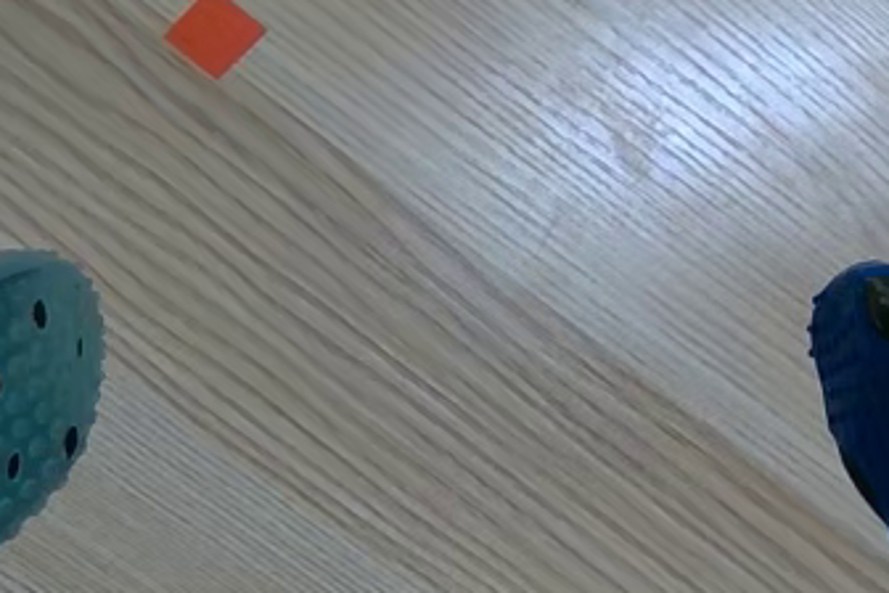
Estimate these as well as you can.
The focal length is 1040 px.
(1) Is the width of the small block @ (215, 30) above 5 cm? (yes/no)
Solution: no
